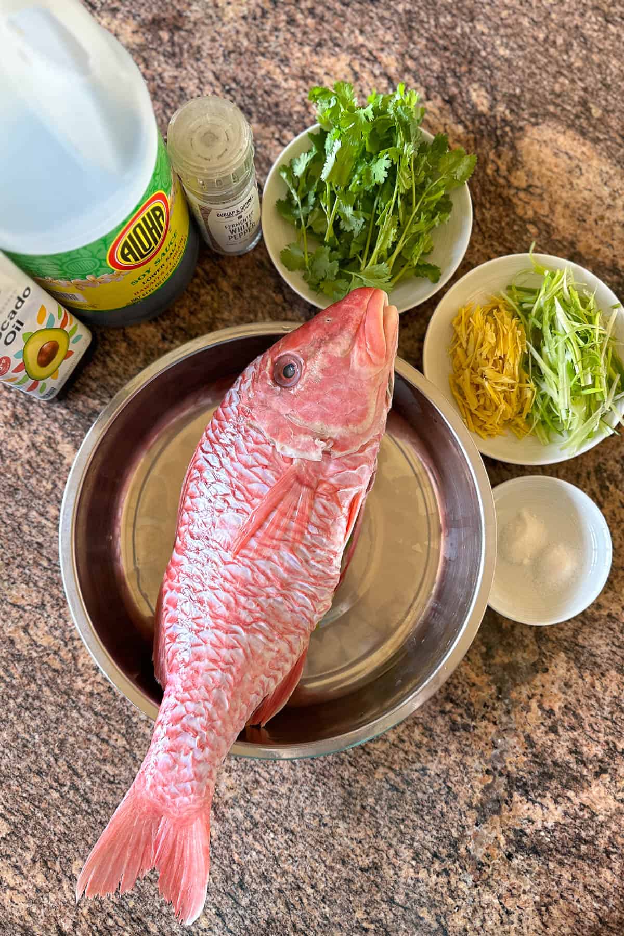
> distance camera the whole raw fish
44.9cm
> Need to know how long the whole raw fish is before moving on.
33.9cm
> Hey, how wide's the stainless steel bowl located at (381,580)?
26.3cm
> The cilantro bunch: how wide?
10.4cm
